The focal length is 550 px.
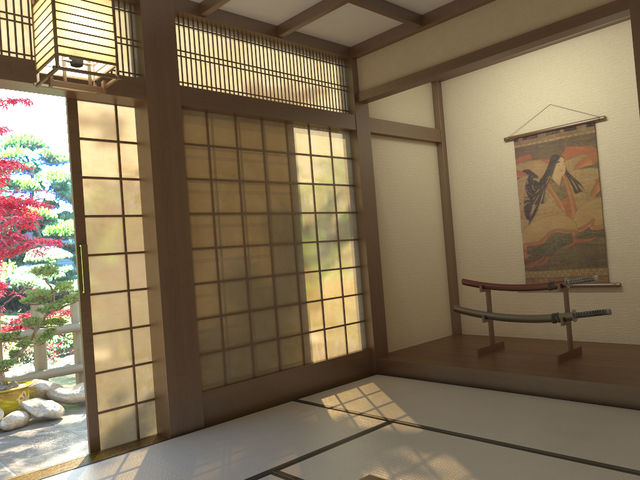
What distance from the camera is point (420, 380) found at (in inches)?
181

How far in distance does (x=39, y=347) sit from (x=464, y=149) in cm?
487

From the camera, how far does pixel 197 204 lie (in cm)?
398

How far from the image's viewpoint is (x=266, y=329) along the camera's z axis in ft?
14.2

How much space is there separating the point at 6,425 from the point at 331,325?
8.94 feet

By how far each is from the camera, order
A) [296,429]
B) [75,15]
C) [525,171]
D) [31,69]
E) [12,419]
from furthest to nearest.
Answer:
[525,171]
[12,419]
[296,429]
[31,69]
[75,15]

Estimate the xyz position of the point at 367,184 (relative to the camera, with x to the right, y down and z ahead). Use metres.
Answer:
(0.44, -0.52, 5.12)

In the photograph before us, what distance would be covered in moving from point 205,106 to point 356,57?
1760mm

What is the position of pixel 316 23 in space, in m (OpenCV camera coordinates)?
(-0.03, -1.77, 4.52)

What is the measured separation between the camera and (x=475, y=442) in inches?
122

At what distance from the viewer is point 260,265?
170 inches

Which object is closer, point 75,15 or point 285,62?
point 75,15

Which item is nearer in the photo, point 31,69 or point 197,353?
point 31,69

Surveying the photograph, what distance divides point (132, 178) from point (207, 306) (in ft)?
3.39

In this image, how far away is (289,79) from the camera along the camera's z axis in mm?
4673

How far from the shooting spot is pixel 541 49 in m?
5.25

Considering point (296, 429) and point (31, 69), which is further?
point (296, 429)

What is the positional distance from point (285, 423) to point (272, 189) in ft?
5.93

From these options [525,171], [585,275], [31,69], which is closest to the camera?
[31,69]

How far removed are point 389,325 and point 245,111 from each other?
8.00 feet

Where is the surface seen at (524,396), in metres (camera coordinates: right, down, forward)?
(1.44, 1.10, 3.91)

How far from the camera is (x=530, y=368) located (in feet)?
13.7

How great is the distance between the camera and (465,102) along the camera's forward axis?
5863 mm
